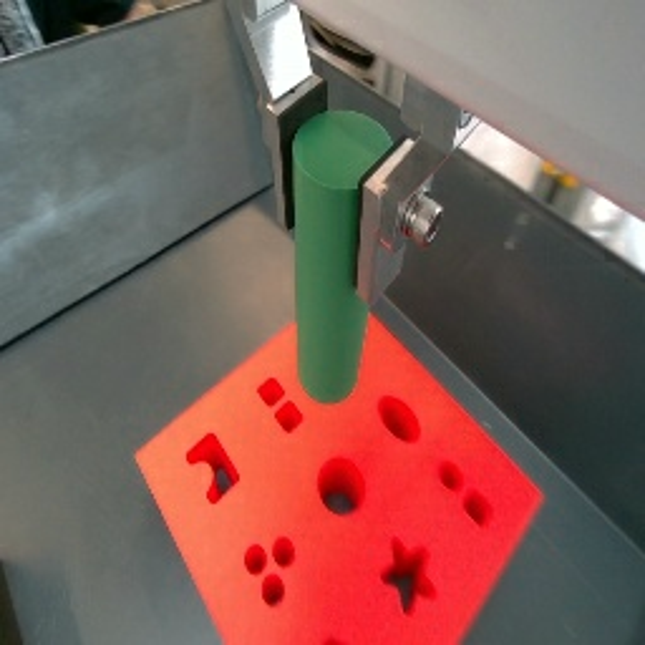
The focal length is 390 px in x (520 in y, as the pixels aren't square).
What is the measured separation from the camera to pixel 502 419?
392 millimetres

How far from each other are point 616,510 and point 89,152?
0.61 metres

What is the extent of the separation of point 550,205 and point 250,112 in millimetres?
409

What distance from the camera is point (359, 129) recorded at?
0.13 metres

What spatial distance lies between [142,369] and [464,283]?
340 millimetres

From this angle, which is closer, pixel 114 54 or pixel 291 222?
pixel 291 222

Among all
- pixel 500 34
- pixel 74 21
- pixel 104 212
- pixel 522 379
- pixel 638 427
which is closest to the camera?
pixel 500 34

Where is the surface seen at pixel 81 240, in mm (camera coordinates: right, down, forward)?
(-273, -72, 456)

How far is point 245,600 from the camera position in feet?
0.85

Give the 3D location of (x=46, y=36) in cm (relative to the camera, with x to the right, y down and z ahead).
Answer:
(-49.2, -39.3, 71.4)

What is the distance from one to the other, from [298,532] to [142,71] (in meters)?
0.47

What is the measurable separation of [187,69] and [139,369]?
317 millimetres

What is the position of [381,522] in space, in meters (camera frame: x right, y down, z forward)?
(0.049, 0.111, 0.289)

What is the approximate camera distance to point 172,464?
30.6 centimetres

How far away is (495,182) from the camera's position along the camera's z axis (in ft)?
1.16

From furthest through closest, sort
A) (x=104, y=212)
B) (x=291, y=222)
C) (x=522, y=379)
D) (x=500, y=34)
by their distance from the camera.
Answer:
(x=104, y=212) > (x=522, y=379) > (x=291, y=222) > (x=500, y=34)

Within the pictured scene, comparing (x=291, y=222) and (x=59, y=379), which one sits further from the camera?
(x=59, y=379)

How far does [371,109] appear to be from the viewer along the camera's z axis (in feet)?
1.43

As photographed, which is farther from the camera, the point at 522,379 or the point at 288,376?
the point at 522,379

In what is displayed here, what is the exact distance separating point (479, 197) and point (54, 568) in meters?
0.43

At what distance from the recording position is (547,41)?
61 millimetres

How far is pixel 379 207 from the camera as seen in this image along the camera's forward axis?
108mm

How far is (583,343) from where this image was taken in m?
0.33
